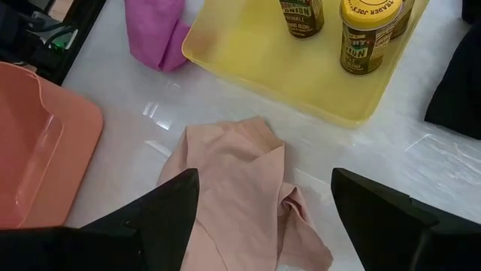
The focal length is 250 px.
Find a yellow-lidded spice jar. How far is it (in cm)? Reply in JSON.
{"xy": [299, 16], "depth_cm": 29.9}
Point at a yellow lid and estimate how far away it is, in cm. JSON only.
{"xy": [366, 14], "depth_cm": 20.7}
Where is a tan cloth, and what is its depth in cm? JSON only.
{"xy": [254, 233], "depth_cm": 29.2}
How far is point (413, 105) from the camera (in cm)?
27.8
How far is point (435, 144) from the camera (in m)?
0.264
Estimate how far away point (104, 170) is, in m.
0.427
